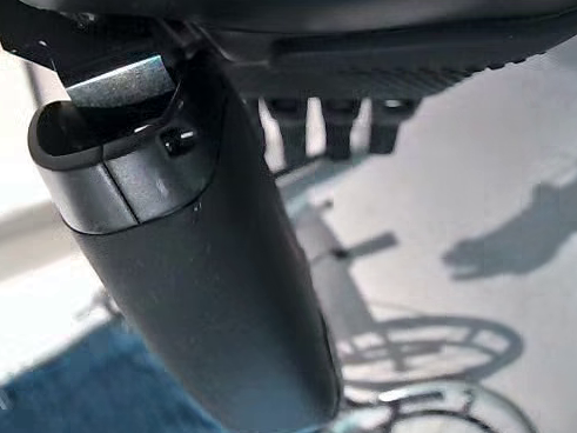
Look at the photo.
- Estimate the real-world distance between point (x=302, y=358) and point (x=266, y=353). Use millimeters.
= 11
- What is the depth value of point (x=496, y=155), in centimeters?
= 55
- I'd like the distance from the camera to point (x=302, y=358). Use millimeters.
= 90
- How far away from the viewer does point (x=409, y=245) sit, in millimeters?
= 672
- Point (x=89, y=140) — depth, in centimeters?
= 6
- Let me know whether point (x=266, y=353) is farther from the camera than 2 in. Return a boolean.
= True
